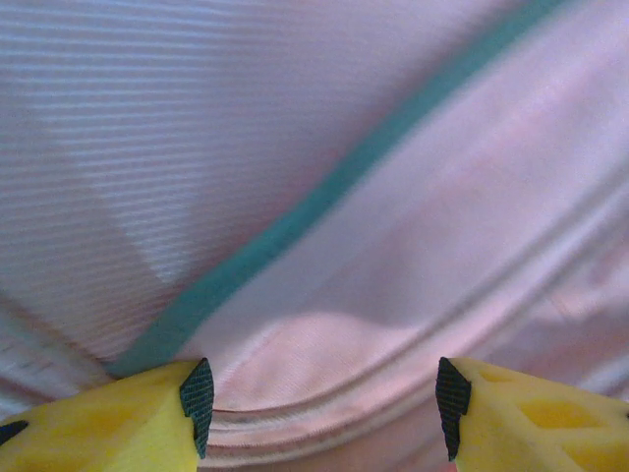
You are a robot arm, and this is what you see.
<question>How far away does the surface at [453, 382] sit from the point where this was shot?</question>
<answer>about 0.083 meters</answer>
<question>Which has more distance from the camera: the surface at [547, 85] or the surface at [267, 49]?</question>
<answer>the surface at [547, 85]</answer>
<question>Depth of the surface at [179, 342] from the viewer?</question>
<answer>about 0.091 meters</answer>
